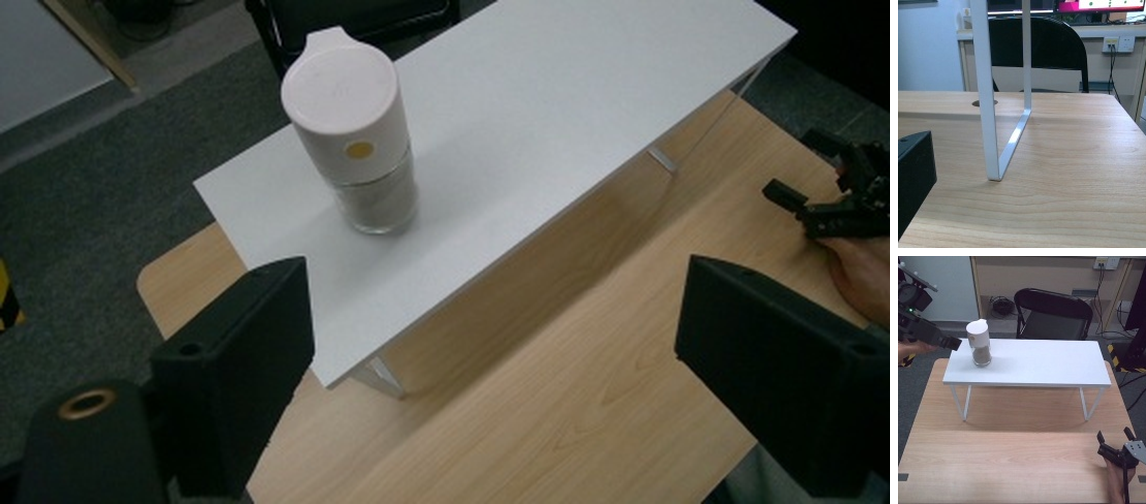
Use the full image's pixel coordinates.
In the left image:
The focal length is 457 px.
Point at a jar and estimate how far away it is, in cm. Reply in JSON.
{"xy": [349, 131], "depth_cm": 24.3}
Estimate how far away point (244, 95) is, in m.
1.53
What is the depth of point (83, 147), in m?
1.47
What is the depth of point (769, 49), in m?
0.45
